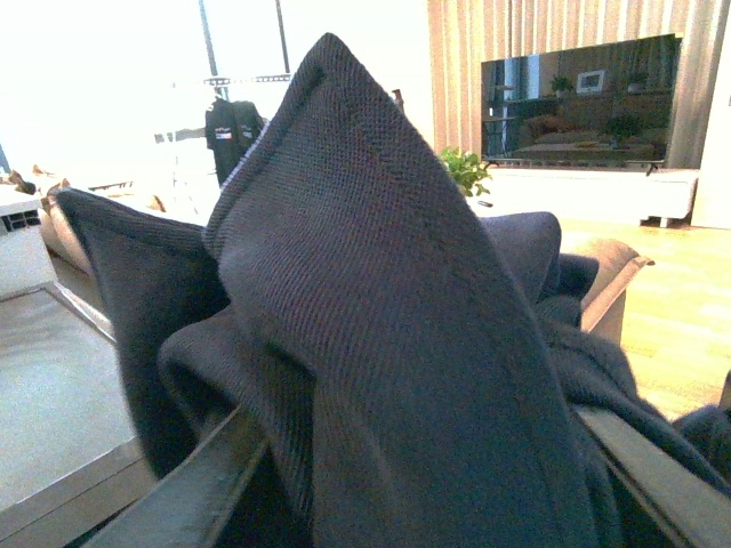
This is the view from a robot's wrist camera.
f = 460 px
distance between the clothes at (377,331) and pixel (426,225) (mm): 16
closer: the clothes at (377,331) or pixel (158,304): clothes at (377,331)
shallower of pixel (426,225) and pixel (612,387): pixel (426,225)
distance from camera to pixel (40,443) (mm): 312
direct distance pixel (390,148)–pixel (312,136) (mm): 13
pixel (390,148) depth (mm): 65
